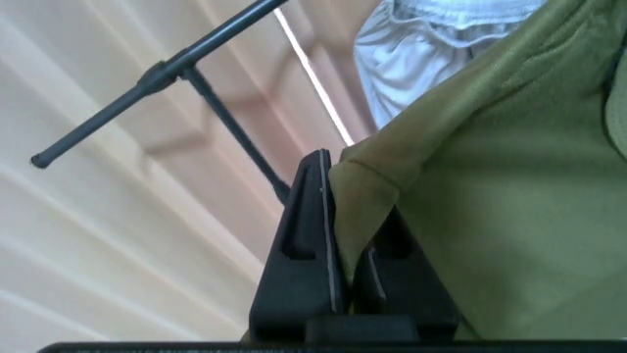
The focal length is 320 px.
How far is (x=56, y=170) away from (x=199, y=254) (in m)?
0.42

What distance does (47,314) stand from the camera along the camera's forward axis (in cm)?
95.9

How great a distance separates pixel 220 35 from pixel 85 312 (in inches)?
38.93

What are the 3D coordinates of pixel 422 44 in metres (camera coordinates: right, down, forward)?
(0.197, -0.225, 0.540)

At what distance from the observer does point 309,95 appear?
71.0 cm

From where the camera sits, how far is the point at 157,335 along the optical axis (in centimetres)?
112.1

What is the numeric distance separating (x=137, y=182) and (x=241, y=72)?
14.85 inches

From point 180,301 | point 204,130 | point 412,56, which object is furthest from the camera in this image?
point 180,301

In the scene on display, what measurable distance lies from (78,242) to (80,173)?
0.22 metres

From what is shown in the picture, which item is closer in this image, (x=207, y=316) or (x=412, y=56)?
(x=412, y=56)

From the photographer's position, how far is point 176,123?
72.0 centimetres

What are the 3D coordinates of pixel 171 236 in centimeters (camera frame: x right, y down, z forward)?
(-37.9, 16.7, 89.9)

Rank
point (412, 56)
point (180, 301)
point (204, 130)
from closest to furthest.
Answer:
point (412, 56) < point (204, 130) < point (180, 301)

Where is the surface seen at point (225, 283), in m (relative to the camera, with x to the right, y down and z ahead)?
(-0.267, 0.351, 1.052)

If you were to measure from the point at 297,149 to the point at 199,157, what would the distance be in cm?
24.8

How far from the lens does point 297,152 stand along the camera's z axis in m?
0.85

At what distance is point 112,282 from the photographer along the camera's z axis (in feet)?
3.08

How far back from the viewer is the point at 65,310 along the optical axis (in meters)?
0.97

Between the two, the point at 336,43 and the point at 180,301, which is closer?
the point at 336,43

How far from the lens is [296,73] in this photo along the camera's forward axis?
675 mm

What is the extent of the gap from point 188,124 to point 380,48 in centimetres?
44.9

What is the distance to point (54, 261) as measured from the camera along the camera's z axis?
0.85 m

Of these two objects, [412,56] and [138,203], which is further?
[138,203]
